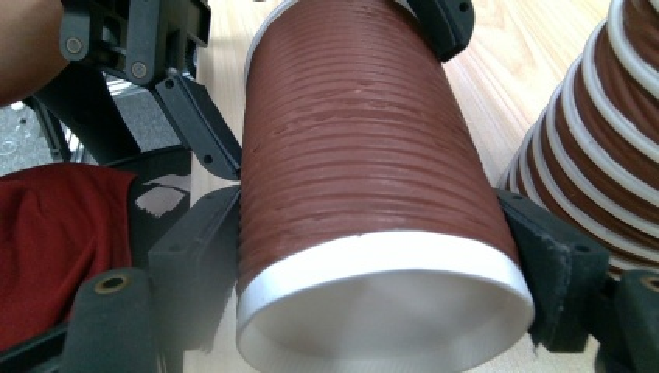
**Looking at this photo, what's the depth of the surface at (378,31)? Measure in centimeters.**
9.0 centimeters

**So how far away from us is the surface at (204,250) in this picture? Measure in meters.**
0.063 meters

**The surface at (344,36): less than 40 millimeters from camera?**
nope

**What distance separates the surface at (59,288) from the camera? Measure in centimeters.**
23.5 centimeters

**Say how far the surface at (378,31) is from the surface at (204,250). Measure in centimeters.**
7.0 centimeters

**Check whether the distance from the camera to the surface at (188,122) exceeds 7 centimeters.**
yep

